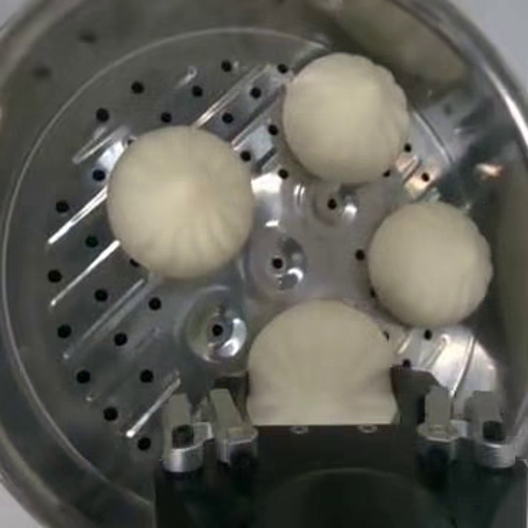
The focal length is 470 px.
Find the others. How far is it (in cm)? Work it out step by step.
Pixel: (180, 200)
Edges: (126, 148), (233, 255)
Apparent size = √((233 - 126)² + (255 - 148)²) = 151 px
True size ≈ 7.1 cm
Depth = focal length × true size / apparent size = 470 × 7.1 / 151 = 22.1 cm
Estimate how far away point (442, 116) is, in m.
0.290
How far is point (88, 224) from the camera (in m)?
0.244
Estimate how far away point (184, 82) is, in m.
0.270
